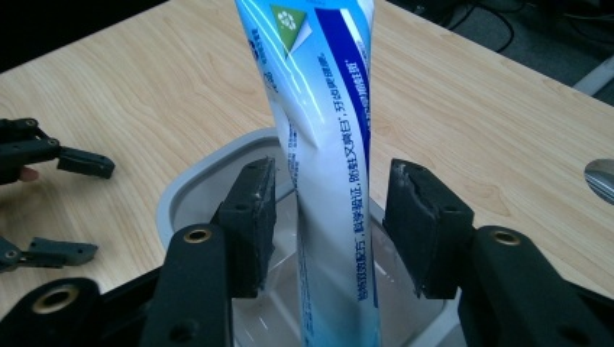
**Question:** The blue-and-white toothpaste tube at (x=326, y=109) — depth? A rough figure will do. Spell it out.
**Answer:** Nine centimetres.

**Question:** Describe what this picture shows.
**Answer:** A blue-and-white tube stands upright between the black jaws of a gripper, above a grey container on a light wooden table, with another black gripper at the left.

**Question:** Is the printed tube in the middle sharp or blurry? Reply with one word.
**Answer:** Sharp

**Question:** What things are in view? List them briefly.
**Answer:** Toothpaste tube, grey container, black grippers, wooden table, cables

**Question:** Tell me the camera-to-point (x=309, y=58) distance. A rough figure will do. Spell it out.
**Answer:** Nine centimetres.

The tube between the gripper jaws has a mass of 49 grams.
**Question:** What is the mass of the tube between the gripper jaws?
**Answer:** 49 grams

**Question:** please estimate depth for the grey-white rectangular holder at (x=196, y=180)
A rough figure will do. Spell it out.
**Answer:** Fourteen centimetres.

